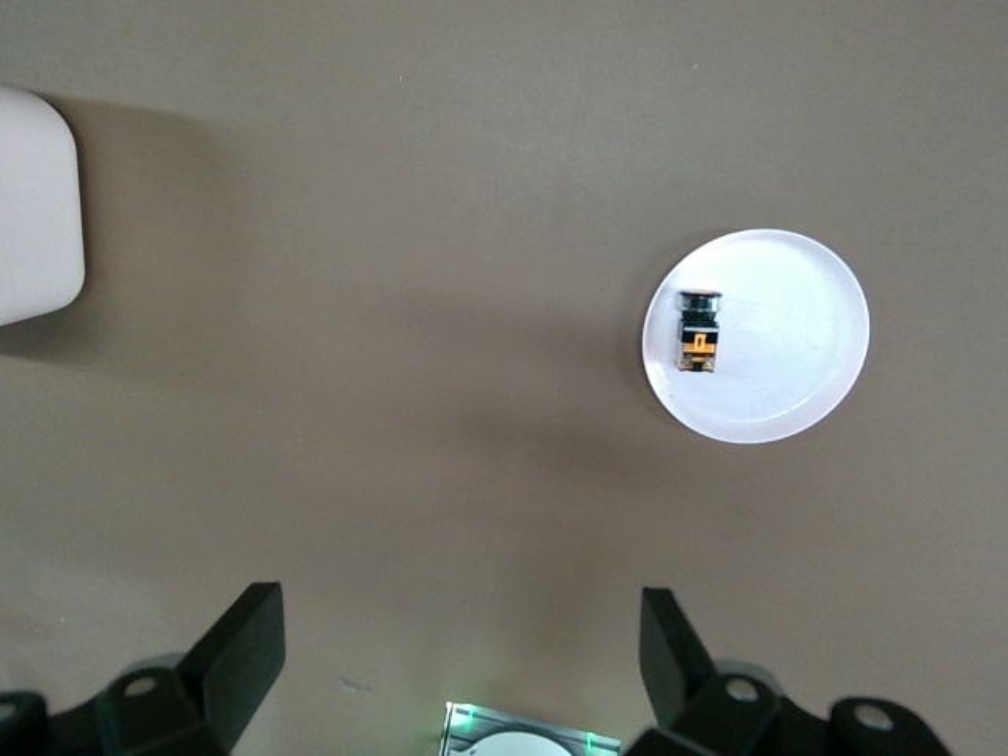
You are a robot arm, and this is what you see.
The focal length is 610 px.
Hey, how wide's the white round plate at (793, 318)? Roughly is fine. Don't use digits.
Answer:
One hundred eighty-four millimetres.
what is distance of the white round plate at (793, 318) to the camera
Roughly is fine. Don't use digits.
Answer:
Five hundred fifteen millimetres.
